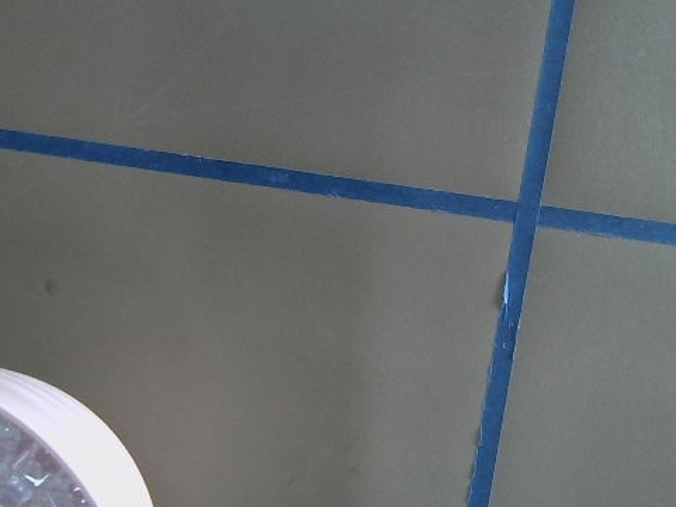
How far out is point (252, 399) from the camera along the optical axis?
333mm

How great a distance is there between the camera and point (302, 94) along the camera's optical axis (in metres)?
0.317

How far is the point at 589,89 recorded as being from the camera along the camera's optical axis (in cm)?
30.2

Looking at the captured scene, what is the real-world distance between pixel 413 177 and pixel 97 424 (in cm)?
18.4

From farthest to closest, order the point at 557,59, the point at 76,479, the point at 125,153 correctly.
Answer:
1. the point at 125,153
2. the point at 557,59
3. the point at 76,479

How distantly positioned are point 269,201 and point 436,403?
13.0cm

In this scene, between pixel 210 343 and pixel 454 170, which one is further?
pixel 210 343

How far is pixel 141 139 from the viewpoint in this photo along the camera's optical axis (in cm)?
32.8

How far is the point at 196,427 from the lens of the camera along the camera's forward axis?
33.7cm

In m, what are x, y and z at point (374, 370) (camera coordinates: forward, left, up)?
(0.325, -0.018, -0.058)

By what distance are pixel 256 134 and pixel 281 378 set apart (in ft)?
0.404

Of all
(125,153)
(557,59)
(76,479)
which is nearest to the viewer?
(76,479)

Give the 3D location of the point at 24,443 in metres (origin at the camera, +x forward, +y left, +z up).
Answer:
(0.302, 0.144, -0.087)

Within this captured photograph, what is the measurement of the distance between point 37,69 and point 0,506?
0.693 ft

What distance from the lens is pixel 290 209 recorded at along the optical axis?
1.057 feet

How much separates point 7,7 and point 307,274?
0.205 meters

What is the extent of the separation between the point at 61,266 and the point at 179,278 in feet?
0.207

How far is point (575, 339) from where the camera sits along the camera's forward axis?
12.32 inches

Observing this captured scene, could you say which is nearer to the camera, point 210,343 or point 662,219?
point 662,219

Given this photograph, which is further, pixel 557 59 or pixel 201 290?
pixel 201 290

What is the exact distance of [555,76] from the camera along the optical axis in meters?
0.303

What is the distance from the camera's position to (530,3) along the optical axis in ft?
0.990

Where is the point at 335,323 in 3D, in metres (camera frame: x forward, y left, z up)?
(0.325, 0.001, -0.035)
